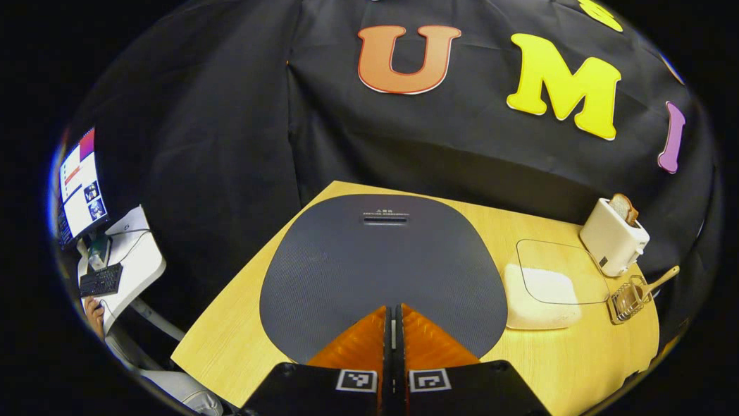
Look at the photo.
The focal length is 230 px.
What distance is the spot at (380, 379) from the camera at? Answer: about 2.4 in
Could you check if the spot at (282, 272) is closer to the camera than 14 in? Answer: yes
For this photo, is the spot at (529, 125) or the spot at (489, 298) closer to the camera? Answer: the spot at (489, 298)
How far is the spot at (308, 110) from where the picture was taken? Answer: about 27.3 in
